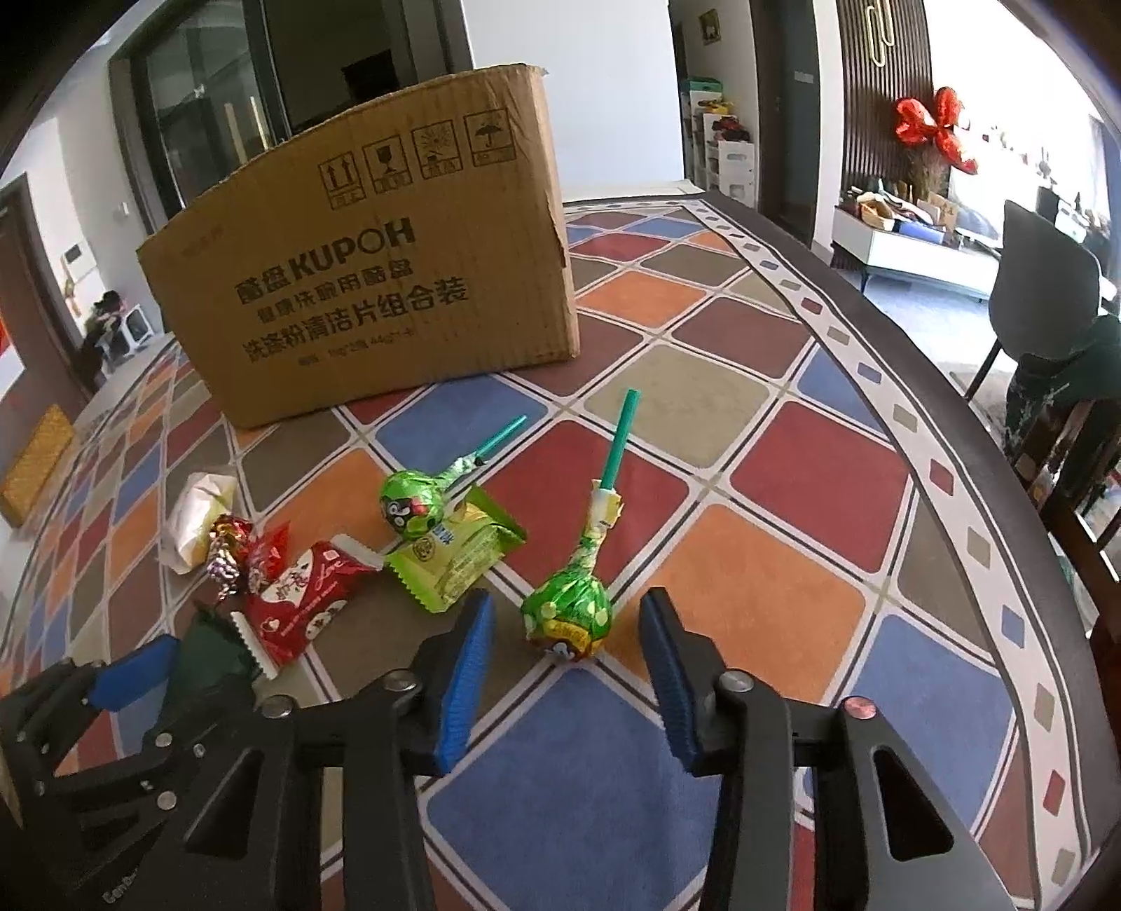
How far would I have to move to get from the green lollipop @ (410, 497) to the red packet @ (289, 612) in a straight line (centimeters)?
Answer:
6.0cm
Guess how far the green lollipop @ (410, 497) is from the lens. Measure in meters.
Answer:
0.141m
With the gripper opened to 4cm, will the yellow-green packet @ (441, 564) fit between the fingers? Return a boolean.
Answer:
True
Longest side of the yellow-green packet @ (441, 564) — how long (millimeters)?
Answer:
42mm
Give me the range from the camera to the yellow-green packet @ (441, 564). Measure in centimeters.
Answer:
13.3cm
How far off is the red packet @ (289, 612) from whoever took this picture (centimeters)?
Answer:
12.1cm
